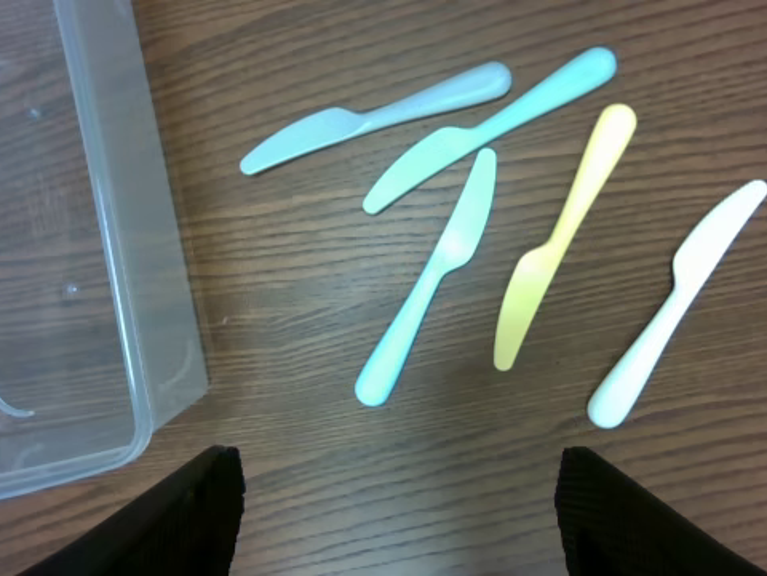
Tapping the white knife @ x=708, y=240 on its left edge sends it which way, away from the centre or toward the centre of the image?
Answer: Away from the centre
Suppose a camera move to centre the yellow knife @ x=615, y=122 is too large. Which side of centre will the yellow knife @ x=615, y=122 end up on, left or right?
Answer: Left
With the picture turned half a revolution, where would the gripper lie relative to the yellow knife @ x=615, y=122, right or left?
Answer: Right
